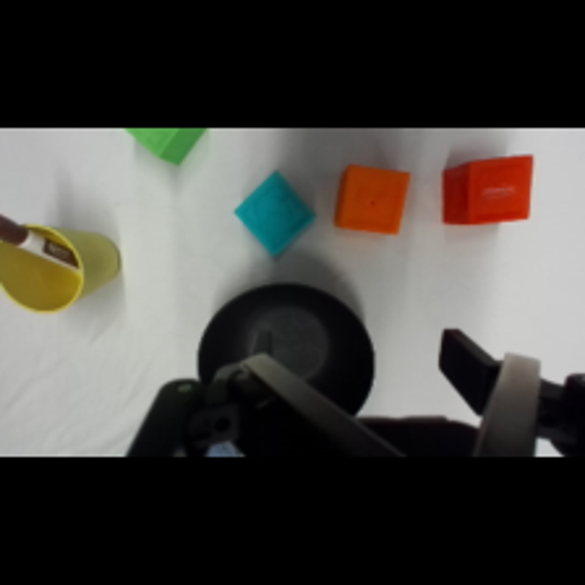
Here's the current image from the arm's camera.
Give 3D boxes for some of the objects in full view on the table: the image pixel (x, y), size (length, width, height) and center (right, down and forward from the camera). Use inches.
1. red cube: [487, 191]; [2.3, 2.1, 2.0]; [7.1, -3.7, 12.0] in

